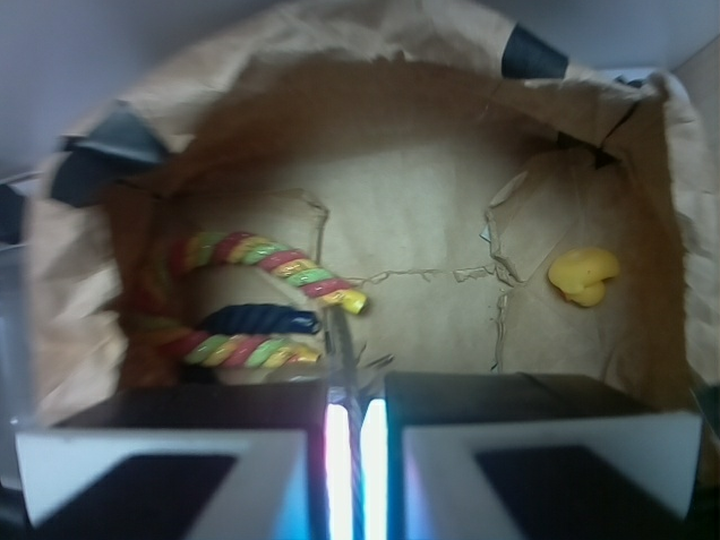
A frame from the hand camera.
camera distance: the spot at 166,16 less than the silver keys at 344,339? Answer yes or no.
yes
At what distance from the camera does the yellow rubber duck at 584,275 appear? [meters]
0.188 meters
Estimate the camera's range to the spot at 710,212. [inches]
4.1 inches
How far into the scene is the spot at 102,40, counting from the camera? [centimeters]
14.5 centimeters
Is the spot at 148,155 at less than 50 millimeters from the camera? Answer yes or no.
no
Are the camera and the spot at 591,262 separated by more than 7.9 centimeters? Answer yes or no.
yes
